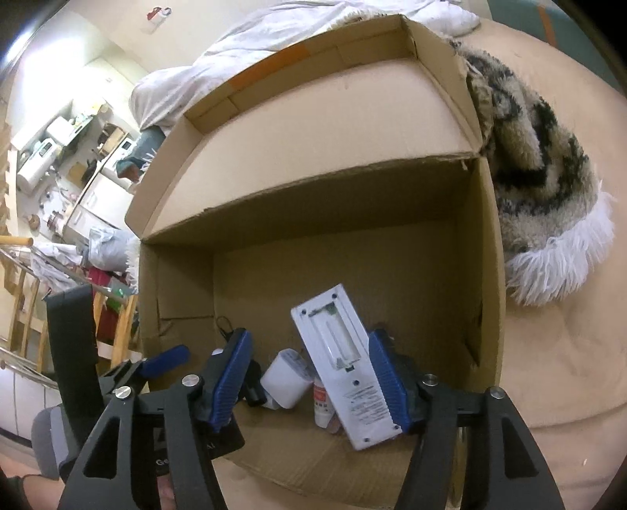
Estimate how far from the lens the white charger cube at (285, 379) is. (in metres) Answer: Depth: 0.199 m.
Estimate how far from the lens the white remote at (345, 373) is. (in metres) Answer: Depth: 0.156 m.
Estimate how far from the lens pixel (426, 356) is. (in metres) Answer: Depth: 0.167 m.
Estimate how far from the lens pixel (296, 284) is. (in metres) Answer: Depth: 0.227 m.
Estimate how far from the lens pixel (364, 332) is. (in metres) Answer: Depth: 0.161 m.
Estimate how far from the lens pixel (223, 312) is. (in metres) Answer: Depth: 0.274 m.
